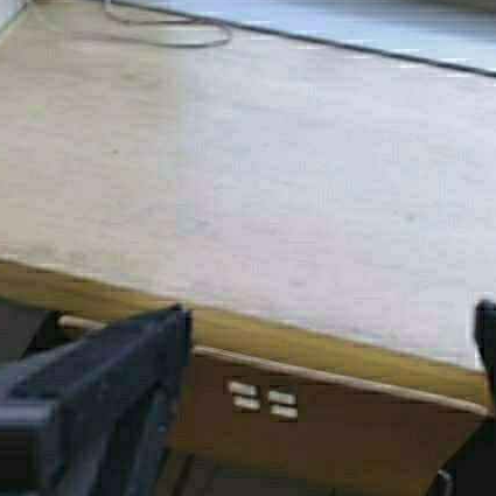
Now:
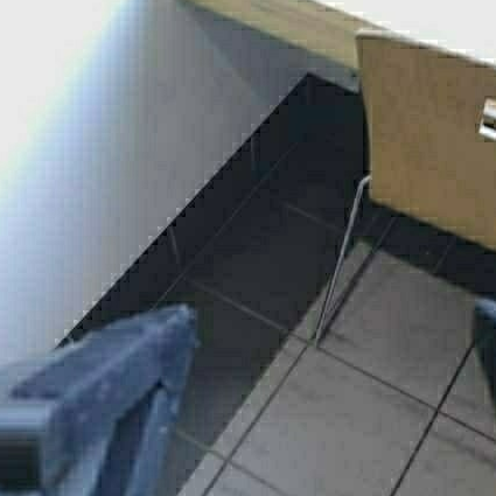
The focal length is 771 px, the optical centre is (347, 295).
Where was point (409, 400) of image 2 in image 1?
out of view
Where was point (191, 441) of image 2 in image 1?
out of view
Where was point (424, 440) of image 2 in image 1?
out of view
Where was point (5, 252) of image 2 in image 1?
out of view
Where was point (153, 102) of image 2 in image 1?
out of view
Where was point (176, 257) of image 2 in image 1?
out of view
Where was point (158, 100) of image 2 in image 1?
out of view
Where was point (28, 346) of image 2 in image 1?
out of view
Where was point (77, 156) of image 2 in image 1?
out of view
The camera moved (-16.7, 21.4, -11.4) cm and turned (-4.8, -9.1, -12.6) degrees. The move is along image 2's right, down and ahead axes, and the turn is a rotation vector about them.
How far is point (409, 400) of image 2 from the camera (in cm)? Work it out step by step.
Same point in image 1: out of view, so can't triangulate
Depth ≈ 140.8 cm
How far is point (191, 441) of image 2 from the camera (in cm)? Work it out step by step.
Same point in image 1: out of view, so can't triangulate
Depth ≈ 133.4 cm
